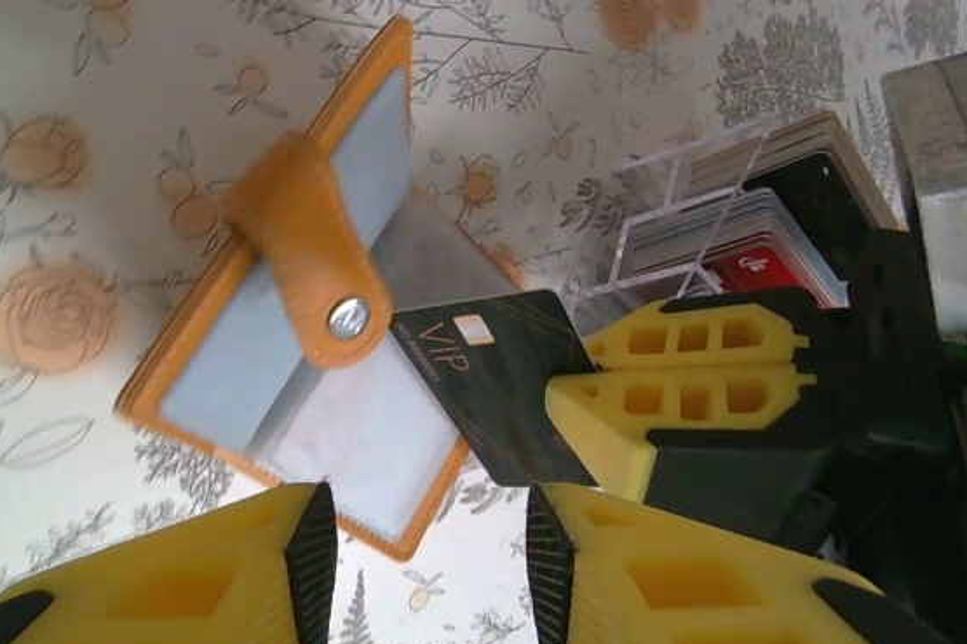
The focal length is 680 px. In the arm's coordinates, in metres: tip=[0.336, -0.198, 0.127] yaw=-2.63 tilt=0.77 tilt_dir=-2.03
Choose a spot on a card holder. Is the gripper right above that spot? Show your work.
Card holder: pixel (248, 378)
Spot straight below the gripper: (225, 409)
Error right in the image ≈ 0.007 m
Error up in the image ≈ 0.006 m
Image right, in the arm's axes = (cos(yaw), sin(yaw)) = (cos(-2.63), sin(-2.63)) = (-0.872, -0.490)
Image up, in the arm's axes = (-sin(yaw), cos(yaw)) = (0.490, -0.872)
Move = error right × image right + error up × image up = 0.007 × (-0.872, -0.490) + 0.006 × (0.490, -0.872) = (-0.003, -0.009) m
Target = tip + move = (0.336, -0.198) + (-0.003, -0.009) = (0.333, -0.207) m
Length of the move = √((-0.003)² + (-0.009)²) = 0.009 m
Lined up (within 0.02 m)? 0.009 < 0.02, so yes
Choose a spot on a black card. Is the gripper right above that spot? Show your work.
Black card: pixel (809, 185)
Spot straight below the gripper: (225, 409)
Error right in the image ≈ 0.206 m
Error up in the image ≈ 0.054 m
Image right, in the arm's axes = (cos(yaw), sin(yaw)) = (cos(-2.63), sin(-2.63)) = (-0.872, -0.490)
Image up, in the arm's axes = (-sin(yaw), cos(yaw)) = (0.490, -0.872)
Move = error right × image right + error up × image up = 0.206 × (-0.872, -0.490) + 0.054 × (0.490, -0.872) = (-0.153, -0.148) m
Target = tip + move = (0.336, -0.198) + (-0.153, -0.148) = (0.183, -0.346) m
Length of the move = √((-0.153)² + (-0.148)²) = 0.213 m
Lined up (within 0.02 m)? 0.213 ≥ 0.02, so no
